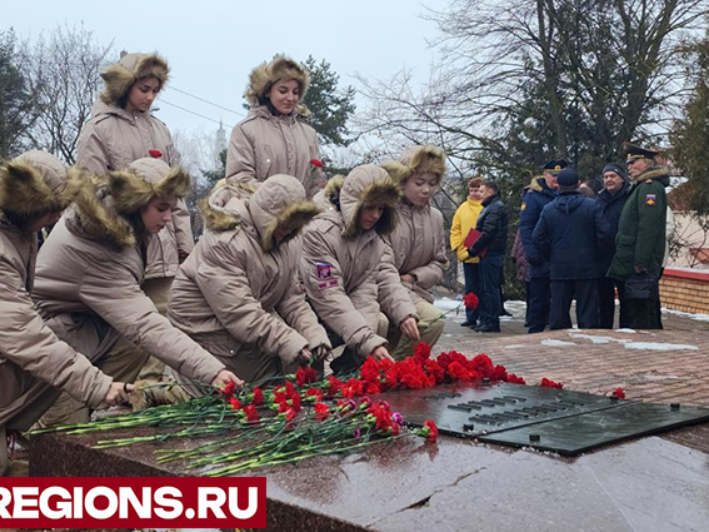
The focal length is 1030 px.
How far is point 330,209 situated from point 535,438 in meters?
2.89

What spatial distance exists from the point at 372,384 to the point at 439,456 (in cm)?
109

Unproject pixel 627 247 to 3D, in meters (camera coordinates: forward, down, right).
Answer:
(10.12, -0.18, 2.59)

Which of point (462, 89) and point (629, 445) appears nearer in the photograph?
point (629, 445)

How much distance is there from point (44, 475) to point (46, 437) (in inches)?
6.9

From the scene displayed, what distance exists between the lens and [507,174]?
1992 centimetres

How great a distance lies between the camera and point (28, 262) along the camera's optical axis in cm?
442

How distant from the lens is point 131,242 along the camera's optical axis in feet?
15.4

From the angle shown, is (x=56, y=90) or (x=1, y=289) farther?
(x=56, y=90)

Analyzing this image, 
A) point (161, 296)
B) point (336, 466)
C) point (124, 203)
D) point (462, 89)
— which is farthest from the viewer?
point (462, 89)

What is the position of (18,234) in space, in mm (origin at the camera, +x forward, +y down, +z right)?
(4322, -135, -1439)

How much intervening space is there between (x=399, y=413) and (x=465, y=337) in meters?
7.45

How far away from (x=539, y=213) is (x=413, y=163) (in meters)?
5.11

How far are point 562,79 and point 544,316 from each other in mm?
8926

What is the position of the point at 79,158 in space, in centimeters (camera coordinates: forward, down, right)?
(646, -69, -175)

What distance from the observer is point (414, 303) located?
23.3 feet

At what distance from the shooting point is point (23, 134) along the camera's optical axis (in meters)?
32.6

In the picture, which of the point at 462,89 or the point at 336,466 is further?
the point at 462,89

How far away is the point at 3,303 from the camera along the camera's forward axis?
4128mm

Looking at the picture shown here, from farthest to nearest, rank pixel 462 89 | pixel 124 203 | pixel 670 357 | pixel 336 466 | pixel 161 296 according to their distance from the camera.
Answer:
pixel 462 89 > pixel 670 357 > pixel 161 296 > pixel 124 203 > pixel 336 466

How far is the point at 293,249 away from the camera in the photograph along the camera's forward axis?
5.64m

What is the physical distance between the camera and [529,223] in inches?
471

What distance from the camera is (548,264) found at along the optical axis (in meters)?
11.5
